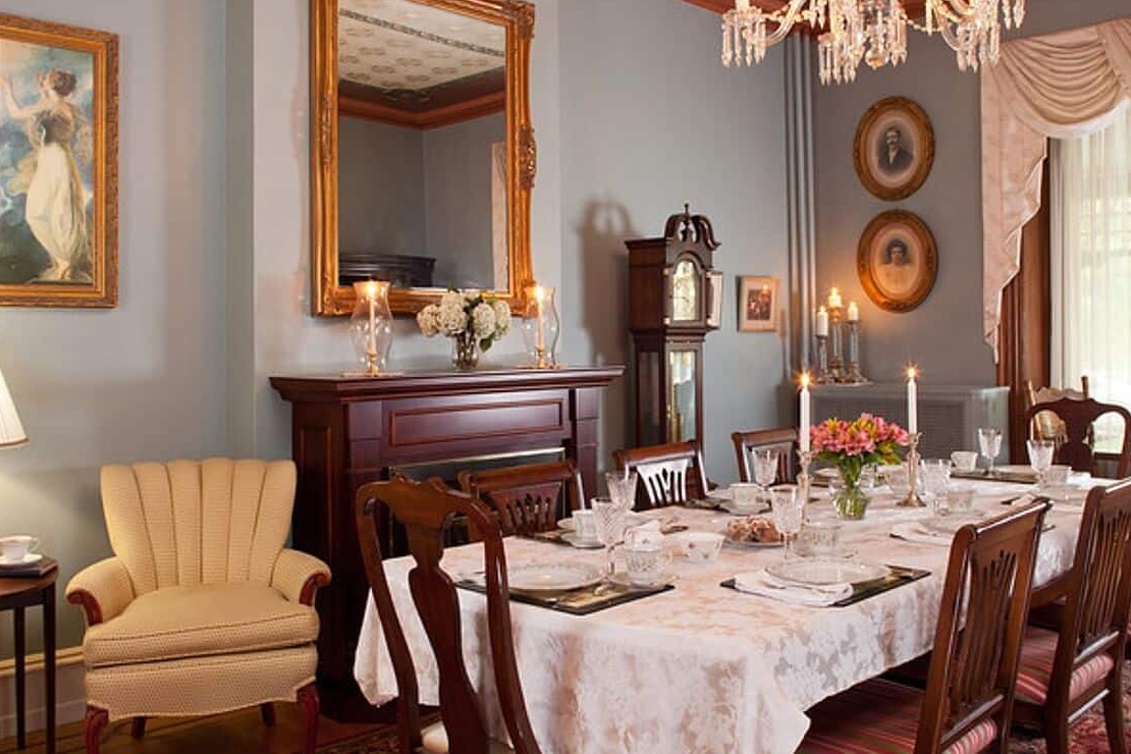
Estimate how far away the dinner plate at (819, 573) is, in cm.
246.9
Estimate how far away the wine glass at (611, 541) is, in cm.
257.2
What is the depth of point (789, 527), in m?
2.56
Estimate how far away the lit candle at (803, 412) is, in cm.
290.8
